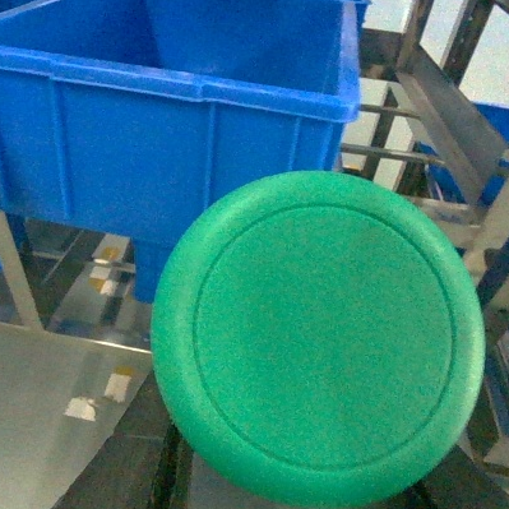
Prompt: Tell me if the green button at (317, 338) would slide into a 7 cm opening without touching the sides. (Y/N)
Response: Y

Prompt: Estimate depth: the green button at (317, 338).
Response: About 2.6 in

